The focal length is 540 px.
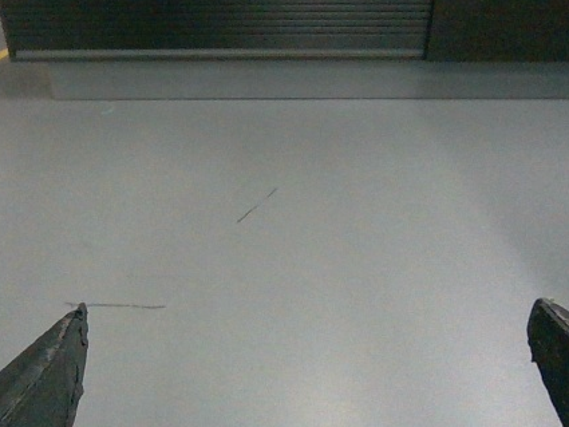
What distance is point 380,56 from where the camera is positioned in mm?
1757

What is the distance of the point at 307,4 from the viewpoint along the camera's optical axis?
1657mm

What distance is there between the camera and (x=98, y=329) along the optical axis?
0.904m

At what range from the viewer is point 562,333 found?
9.2 cm

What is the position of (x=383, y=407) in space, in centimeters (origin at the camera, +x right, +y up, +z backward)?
(14.3, -28.3, -80.1)

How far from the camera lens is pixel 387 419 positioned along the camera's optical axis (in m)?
0.784

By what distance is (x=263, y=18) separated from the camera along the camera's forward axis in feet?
5.485

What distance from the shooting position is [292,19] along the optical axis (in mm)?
1679

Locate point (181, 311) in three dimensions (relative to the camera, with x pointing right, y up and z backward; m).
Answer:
(-0.183, -0.173, -0.950)

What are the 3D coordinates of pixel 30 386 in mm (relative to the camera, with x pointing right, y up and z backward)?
(-38, -26, -78)

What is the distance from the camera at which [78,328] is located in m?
0.095

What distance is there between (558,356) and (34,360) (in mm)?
86

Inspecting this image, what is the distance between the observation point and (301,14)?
1.670 meters
